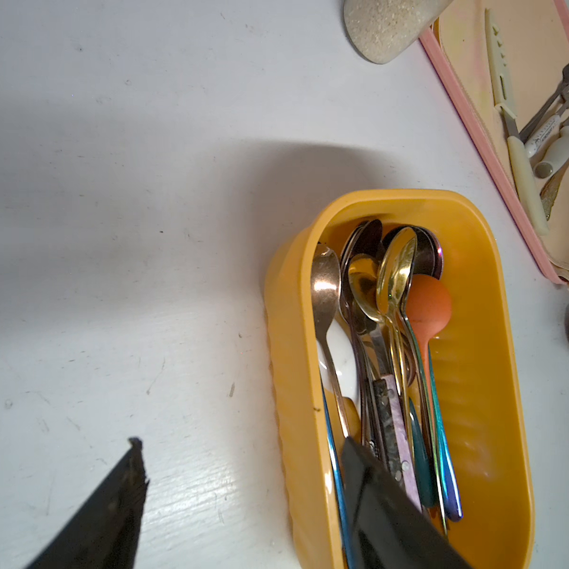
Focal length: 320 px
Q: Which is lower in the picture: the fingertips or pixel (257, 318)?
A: The fingertips
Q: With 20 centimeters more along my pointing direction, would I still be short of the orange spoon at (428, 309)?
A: Nope
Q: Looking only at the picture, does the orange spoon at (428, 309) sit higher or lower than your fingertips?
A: Higher
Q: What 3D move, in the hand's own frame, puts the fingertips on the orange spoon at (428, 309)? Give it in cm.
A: right 13.3, down 3.4, forward 13.3
